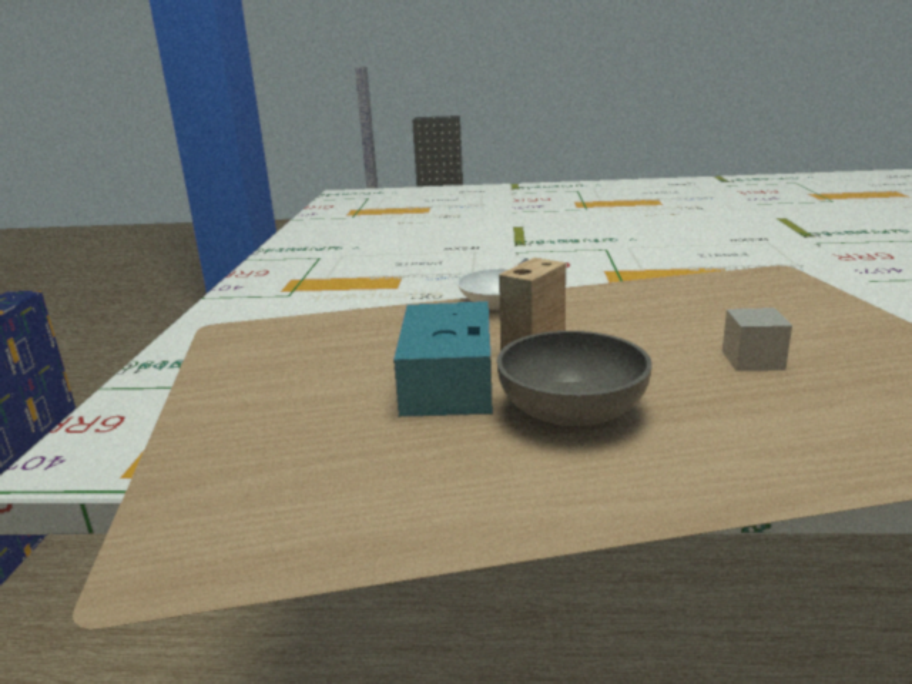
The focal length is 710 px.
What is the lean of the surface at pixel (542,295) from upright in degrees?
0°

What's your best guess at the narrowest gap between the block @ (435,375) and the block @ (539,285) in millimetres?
10 millimetres

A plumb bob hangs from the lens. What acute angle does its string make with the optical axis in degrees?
67°

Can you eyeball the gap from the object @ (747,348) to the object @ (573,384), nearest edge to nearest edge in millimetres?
100 millimetres

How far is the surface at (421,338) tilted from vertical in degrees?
90°

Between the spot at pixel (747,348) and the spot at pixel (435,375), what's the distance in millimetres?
268 millimetres

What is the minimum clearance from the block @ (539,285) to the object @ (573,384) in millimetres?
37 millimetres

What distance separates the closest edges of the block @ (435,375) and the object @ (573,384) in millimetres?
4 millimetres

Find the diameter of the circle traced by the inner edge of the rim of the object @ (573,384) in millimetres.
109 millimetres

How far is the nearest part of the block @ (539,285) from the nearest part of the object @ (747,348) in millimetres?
143 millimetres

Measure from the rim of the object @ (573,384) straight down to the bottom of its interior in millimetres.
36 millimetres

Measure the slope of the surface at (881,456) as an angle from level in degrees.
0°

